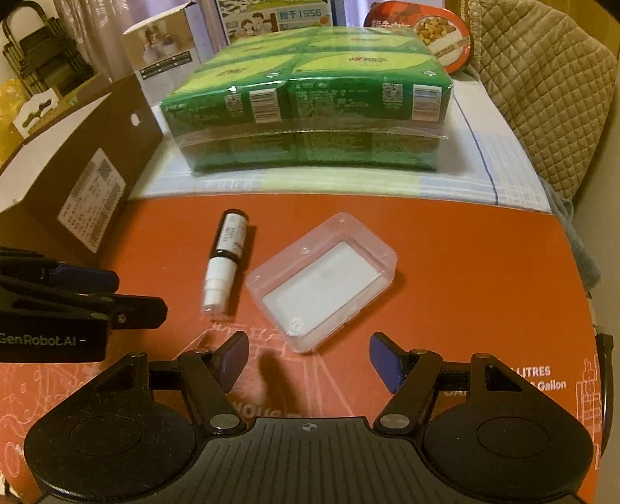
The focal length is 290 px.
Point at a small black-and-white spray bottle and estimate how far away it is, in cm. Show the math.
Location: (226, 258)
Endpoints: (208, 260), (238, 268)
Size in the image = sqrt((238 - 208)**2 + (268 - 260)**2) = 31 px
Real size ~ 2.3 cm
Depth = focal length * real size / size in the image = 290 * 2.3 / 31 = 21.5 cm
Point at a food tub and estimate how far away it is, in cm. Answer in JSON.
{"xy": [438, 35], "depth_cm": 33.1}
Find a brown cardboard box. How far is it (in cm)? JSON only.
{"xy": [78, 182], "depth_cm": 21.6}
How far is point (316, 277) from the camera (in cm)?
20.8
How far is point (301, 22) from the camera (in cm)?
37.8
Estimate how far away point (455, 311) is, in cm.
17.9
